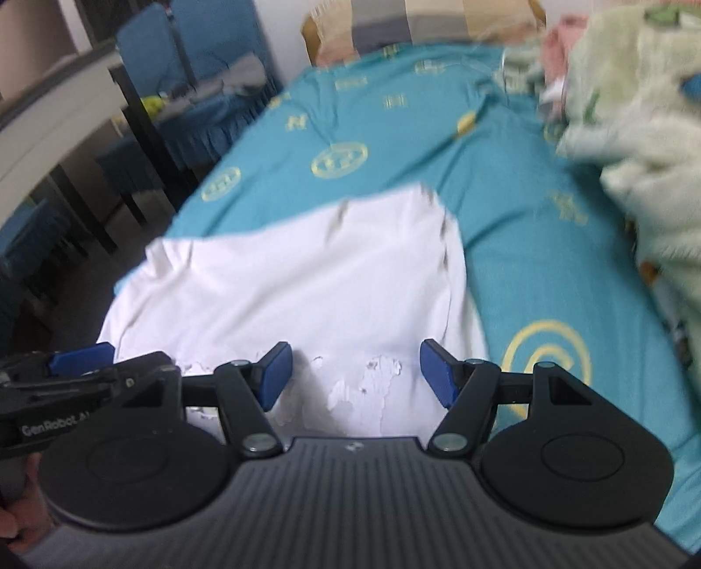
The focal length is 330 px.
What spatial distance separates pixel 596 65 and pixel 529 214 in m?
0.195

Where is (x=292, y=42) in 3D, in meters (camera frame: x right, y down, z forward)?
(-0.256, -0.925, 1.064)

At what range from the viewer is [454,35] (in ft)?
2.337

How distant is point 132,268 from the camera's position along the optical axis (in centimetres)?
114.4

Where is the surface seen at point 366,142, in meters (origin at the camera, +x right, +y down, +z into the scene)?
(0.015, -0.185, 0.442)

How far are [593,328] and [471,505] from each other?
0.788 ft

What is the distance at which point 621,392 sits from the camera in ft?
0.557

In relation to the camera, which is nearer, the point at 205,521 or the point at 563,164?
the point at 205,521

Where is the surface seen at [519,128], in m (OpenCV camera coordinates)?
(0.255, -0.225, 0.429)

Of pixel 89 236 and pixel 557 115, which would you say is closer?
pixel 557 115

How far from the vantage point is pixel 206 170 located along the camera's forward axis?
1.126 meters

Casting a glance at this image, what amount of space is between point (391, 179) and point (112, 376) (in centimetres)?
32.6

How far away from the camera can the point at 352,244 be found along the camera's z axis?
0.248 m

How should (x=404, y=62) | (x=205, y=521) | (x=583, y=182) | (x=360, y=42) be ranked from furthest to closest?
(x=360, y=42), (x=404, y=62), (x=583, y=182), (x=205, y=521)

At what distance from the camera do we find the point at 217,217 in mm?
401

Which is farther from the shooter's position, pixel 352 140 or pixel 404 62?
pixel 404 62

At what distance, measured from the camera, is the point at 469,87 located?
50.8 cm

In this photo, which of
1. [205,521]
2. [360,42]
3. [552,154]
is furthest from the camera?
[360,42]

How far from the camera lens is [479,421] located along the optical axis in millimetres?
64

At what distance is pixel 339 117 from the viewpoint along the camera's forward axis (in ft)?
1.743

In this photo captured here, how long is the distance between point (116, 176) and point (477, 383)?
1523mm

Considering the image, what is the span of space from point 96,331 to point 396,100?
1.288 metres

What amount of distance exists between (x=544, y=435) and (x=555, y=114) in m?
0.454
